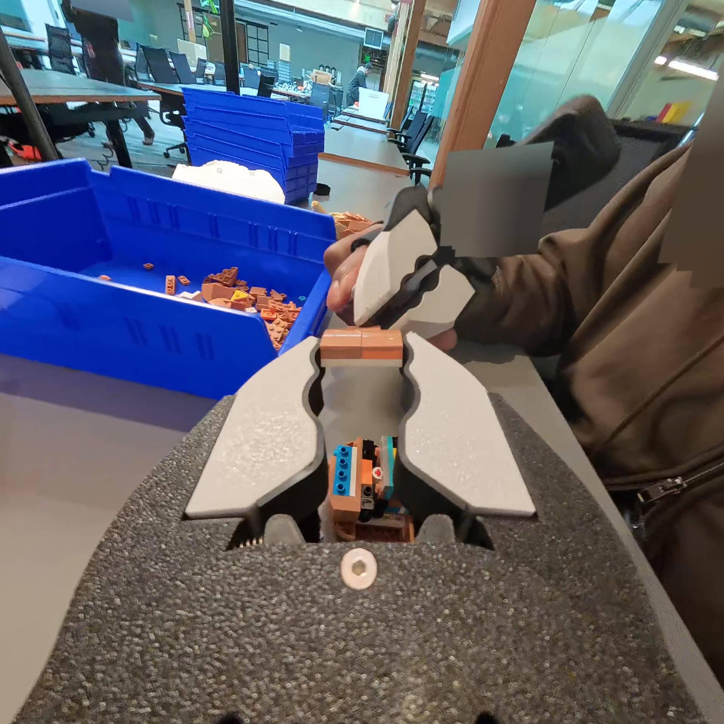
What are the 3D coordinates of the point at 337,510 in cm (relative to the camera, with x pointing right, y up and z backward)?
(-1.3, -8.1, -16.6)

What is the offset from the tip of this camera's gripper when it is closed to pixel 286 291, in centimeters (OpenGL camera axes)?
(-9.4, 8.0, -23.9)

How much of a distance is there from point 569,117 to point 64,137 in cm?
315.6

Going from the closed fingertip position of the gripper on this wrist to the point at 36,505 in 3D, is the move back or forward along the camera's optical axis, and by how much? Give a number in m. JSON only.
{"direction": "forward", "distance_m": 0.031}

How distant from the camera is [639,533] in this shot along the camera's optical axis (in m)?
0.239

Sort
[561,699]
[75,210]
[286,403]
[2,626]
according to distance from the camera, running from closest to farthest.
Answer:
[561,699], [286,403], [2,626], [75,210]

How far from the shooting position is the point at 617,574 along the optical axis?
5.2cm

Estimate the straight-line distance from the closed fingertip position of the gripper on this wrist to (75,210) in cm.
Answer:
38.9

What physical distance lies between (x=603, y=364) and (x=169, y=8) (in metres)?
7.631

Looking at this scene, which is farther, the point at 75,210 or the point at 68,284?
the point at 75,210

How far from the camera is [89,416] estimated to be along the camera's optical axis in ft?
0.727

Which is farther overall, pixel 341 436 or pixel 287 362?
pixel 341 436

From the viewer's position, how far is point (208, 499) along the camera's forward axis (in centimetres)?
6.4

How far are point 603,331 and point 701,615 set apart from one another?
0.773 ft

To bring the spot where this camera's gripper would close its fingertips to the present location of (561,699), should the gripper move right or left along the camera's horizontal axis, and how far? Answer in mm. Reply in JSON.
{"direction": "right", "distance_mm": 26}

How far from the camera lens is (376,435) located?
25.3 centimetres

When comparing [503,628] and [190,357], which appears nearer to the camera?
[503,628]

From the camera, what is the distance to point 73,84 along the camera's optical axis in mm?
1931

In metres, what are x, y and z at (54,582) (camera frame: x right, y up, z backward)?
(-0.154, -0.111, -0.153)

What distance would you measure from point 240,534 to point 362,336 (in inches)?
3.14

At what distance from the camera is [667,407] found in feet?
0.779

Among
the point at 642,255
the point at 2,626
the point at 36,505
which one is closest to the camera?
the point at 2,626

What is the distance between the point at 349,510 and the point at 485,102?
1782 millimetres

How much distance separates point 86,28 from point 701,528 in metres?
4.287

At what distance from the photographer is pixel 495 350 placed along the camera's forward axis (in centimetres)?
38.3

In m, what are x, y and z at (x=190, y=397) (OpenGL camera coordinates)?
(-0.140, -0.029, -0.249)

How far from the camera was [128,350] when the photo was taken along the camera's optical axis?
218mm
